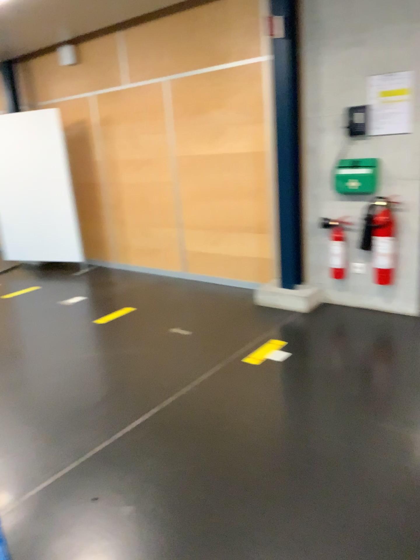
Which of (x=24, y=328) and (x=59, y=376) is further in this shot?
(x=24, y=328)

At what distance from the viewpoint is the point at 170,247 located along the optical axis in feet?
16.4

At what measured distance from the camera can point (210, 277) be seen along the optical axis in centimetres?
481

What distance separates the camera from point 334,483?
197cm

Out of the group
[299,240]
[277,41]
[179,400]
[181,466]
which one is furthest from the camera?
[299,240]

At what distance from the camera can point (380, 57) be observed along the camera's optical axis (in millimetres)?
3340

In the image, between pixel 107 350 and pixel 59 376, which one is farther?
pixel 107 350

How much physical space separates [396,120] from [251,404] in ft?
7.45

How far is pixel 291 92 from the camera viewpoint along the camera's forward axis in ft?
12.7

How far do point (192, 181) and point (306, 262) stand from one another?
1.49 m

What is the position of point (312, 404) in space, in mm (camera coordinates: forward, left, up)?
(2549, -566, -713)

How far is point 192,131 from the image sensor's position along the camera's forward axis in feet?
15.2

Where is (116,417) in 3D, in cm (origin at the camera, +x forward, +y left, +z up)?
(258, 51, -79)

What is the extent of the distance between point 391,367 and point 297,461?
3.49 ft

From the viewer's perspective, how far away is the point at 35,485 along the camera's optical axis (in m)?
2.08

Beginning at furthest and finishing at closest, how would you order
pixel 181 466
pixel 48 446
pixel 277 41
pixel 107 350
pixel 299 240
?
1. pixel 299 240
2. pixel 277 41
3. pixel 107 350
4. pixel 48 446
5. pixel 181 466

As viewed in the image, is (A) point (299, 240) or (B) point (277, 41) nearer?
(B) point (277, 41)

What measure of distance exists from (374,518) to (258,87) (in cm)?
339

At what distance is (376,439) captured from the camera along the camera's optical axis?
7.28ft

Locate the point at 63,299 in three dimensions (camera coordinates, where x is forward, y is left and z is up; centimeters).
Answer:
(473, 147, -26)

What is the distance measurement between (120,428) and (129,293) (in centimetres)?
243

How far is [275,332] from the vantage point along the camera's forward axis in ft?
11.7

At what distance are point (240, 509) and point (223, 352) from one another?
4.84 ft
